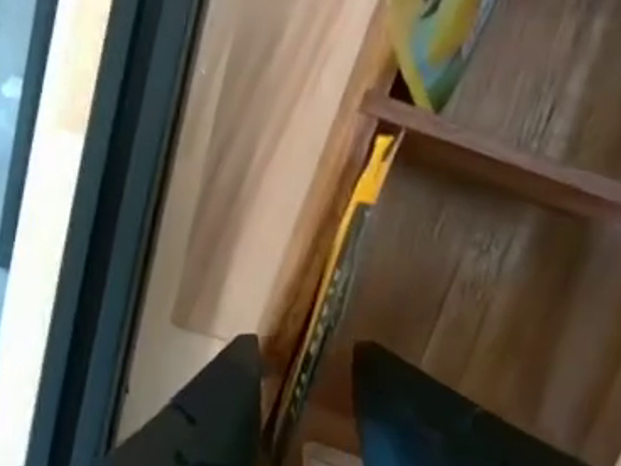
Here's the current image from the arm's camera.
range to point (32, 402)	15 centimetres
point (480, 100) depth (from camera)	15 centimetres
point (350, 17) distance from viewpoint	15 centimetres
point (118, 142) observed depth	14 centimetres
